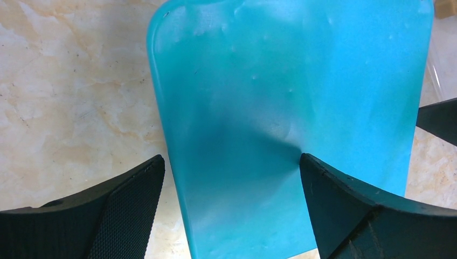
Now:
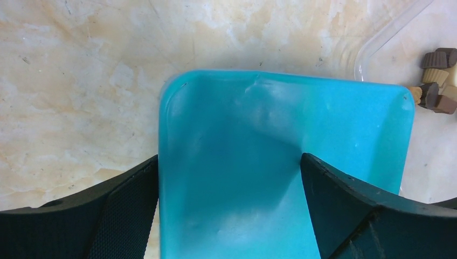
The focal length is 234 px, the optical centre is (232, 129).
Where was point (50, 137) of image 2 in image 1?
[122, 29]
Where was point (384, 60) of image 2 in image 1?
out of view
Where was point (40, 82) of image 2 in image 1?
out of view
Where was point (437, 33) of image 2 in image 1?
out of view
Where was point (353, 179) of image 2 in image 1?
on the gripper
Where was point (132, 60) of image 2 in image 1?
out of view
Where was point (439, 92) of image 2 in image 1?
out of view
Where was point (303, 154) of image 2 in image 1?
on the gripper
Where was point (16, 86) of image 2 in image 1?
out of view
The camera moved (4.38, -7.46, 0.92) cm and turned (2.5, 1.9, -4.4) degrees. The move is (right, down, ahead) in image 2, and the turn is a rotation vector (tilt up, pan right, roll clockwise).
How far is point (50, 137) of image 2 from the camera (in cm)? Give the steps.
In image 1: (122, 29)
Lens distortion: small
Without the rotation = (122, 29) rotated by (-2.5, -1.9, 4.4) degrees = (122, 31)
Disparity in y = 31 - 137 = -106 px
Pixels from centre = 31 - 129 = -98 px
Depth = (focal length * move down - pixels from centre * move ahead) / disparity = (234 * (-7.46) - (-98) * 0.92) / (-106) = (-1745.64 - (-90.16)) / (-106) = -1655.48 / (-106) = 15.6 cm
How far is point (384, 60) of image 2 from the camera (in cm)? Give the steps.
In image 1: out of view, so can't triangulate
Depth ≈ 24.9 cm
